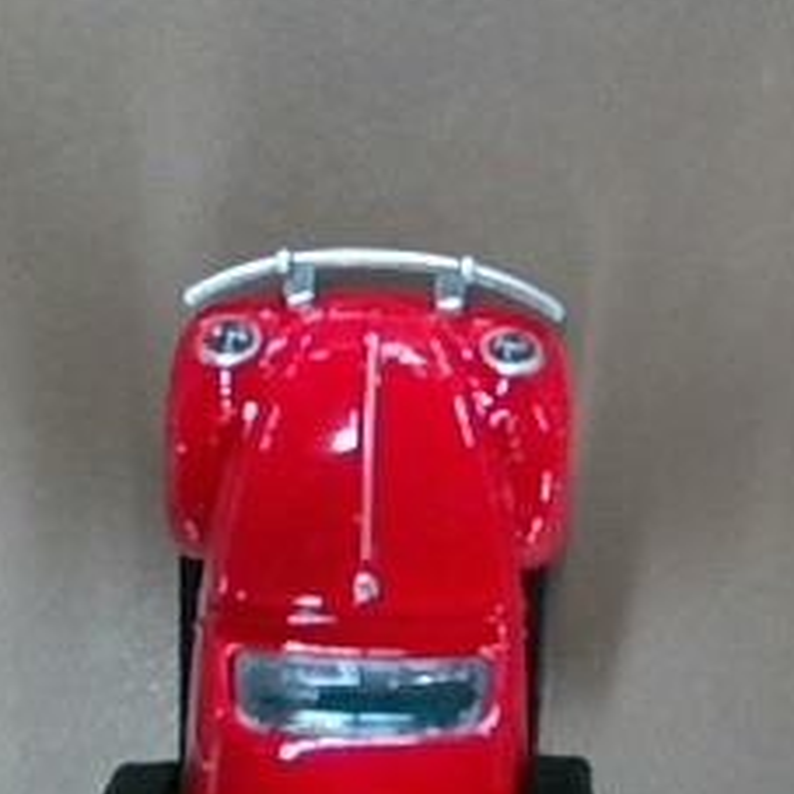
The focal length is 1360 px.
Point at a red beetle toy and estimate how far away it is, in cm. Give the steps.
Pixel: (369, 428)
Endpoints: (187, 697), (533, 697)
Span in the image = 533 − 187 = 346 px
Actual span ≈ 3.6 cm
Distance from the camera = focal length × actual span ÷ span in the image = 1360 × 3.6 ÷ 346 = 14.2 cm
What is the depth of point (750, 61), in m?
0.161
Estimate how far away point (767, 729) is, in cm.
17.6
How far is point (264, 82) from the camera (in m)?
0.160
